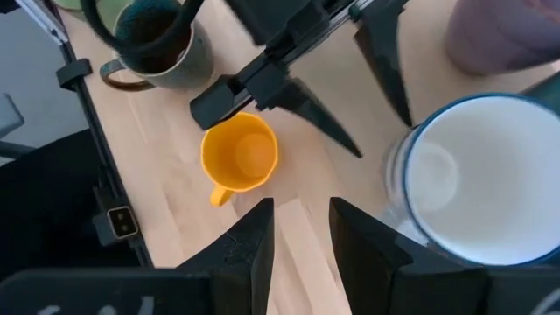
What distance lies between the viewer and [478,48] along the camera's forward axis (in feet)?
0.692

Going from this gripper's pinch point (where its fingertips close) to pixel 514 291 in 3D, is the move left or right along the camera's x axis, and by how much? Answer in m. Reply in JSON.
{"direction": "right", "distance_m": 0.019}

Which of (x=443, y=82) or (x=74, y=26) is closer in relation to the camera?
(x=443, y=82)

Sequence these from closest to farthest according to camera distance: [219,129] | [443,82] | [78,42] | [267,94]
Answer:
[267,94] < [219,129] < [443,82] < [78,42]

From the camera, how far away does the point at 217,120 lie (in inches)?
7.18

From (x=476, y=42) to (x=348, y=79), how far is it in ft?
0.652

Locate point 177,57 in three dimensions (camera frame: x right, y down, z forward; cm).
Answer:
(-14.8, -14.8, 41.7)

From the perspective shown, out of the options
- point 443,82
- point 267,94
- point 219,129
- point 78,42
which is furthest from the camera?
point 78,42

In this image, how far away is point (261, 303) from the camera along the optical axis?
0.079 m

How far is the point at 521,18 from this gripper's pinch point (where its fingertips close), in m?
0.169

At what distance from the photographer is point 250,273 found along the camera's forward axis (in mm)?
63

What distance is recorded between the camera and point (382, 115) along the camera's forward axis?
1.278ft

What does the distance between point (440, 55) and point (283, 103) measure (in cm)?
31.0

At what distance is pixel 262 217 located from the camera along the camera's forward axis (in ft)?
0.287

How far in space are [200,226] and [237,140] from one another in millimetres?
137

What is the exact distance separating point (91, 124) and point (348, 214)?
489 mm

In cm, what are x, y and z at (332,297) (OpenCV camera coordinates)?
(7.4, 18.8, 38.4)

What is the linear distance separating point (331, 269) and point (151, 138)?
12.76 inches

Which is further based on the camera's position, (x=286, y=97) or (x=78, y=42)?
(x=78, y=42)

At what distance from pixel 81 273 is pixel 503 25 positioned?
0.769 feet

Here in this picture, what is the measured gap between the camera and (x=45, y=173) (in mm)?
497

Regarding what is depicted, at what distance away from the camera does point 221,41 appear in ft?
1.410

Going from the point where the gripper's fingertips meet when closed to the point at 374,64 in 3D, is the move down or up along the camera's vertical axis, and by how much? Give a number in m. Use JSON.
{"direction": "up", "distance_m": 0.078}

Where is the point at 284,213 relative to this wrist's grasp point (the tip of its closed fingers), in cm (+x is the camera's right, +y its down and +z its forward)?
(-0.1, 5.9, 29.2)

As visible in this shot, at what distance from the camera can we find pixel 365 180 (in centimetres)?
38.8

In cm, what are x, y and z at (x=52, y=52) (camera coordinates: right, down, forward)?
(-37.5, -17.7, 47.1)

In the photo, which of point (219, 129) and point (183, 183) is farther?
point (183, 183)
